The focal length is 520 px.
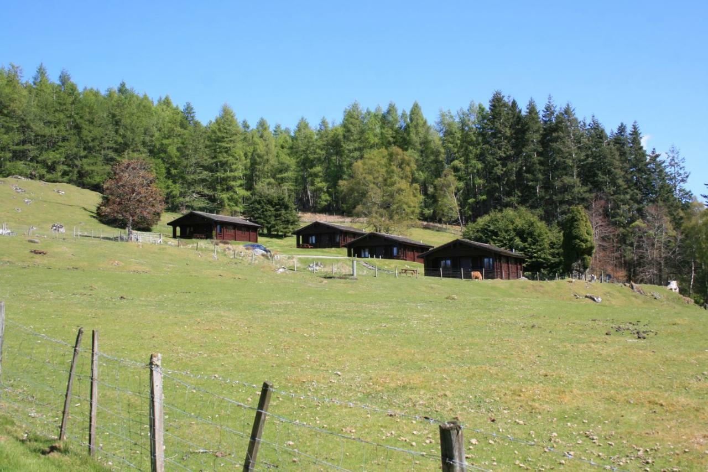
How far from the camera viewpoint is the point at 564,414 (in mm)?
13648

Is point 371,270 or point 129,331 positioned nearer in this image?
point 129,331

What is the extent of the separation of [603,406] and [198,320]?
1788 cm

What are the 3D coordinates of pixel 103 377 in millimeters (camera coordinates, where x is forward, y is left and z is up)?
(14438, 6930, -3912)

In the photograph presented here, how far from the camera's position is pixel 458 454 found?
15.2ft

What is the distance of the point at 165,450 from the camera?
10.1 meters

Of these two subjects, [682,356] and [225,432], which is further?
[682,356]

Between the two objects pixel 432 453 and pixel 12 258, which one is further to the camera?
pixel 12 258

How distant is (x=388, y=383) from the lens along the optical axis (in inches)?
627

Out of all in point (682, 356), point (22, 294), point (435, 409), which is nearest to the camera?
point (435, 409)

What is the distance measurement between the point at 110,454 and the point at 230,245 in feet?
224

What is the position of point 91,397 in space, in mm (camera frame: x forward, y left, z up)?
(8719, 4378, -2694)

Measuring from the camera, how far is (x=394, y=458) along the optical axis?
10898mm

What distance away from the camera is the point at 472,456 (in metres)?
10.7

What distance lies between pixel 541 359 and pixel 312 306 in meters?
16.4

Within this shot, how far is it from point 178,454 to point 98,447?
4.73ft

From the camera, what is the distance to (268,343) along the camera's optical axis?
21.1 metres

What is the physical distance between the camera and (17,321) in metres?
21.2

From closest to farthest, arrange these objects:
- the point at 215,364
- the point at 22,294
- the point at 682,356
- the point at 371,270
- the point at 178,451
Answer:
the point at 178,451
the point at 215,364
the point at 682,356
the point at 22,294
the point at 371,270

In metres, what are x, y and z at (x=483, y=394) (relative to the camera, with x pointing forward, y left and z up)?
(15.15, -3.74, -4.59)

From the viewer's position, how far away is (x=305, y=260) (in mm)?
67938

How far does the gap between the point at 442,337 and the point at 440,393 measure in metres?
9.40

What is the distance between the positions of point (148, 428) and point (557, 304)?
36839 millimetres
